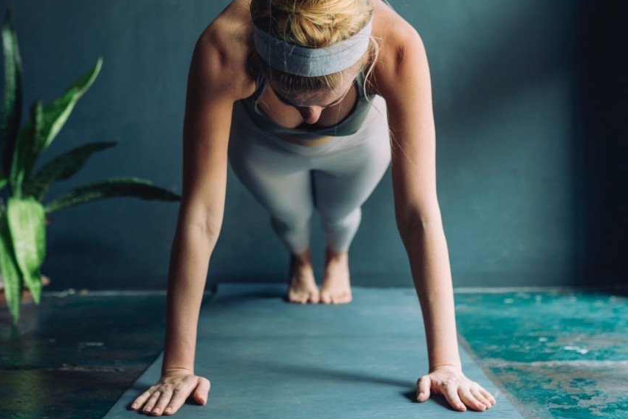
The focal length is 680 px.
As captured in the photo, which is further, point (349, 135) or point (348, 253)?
point (348, 253)

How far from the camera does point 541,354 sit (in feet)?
6.08

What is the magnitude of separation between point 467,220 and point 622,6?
111cm

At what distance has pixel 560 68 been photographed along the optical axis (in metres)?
2.88

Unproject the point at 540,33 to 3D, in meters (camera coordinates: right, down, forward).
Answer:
(0.95, -0.74, 2.86)

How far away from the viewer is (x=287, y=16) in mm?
1148

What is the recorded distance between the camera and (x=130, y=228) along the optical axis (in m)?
2.86

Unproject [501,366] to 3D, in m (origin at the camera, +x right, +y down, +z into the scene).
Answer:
(0.46, 0.39, 1.73)

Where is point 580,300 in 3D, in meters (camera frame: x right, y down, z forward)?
(1.01, 0.34, 2.66)

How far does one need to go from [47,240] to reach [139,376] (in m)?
1.42

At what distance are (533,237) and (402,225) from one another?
1.64 metres

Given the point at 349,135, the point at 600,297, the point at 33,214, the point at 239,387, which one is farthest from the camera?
the point at 600,297

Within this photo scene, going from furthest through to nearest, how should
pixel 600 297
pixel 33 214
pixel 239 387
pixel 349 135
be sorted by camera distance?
pixel 600 297, pixel 33 214, pixel 349 135, pixel 239 387

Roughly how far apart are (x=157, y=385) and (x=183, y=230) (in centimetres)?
32

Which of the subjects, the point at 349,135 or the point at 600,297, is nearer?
the point at 349,135

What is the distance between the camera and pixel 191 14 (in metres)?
2.83

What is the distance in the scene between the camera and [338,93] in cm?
127

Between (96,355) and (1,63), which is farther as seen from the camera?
(1,63)

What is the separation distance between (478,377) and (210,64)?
922mm

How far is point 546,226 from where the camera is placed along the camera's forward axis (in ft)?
9.56

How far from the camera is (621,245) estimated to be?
2923 millimetres

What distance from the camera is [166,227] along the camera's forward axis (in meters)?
2.86

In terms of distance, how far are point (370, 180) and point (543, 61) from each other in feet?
4.09
